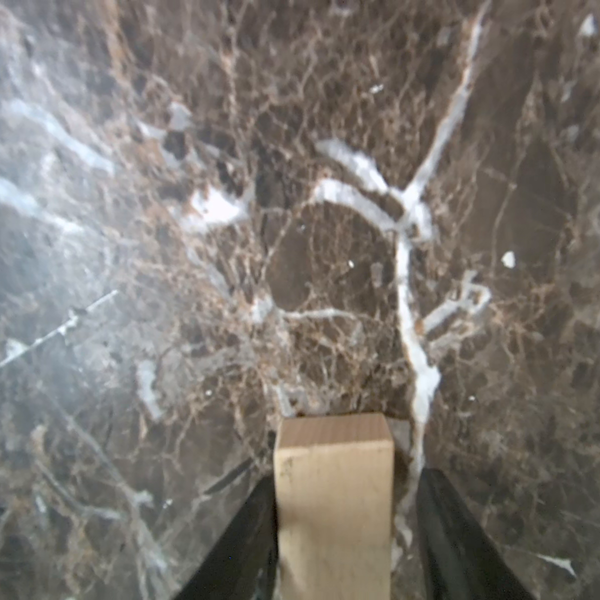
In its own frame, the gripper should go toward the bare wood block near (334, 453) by 0 centimetres left and 2 centimetres up.
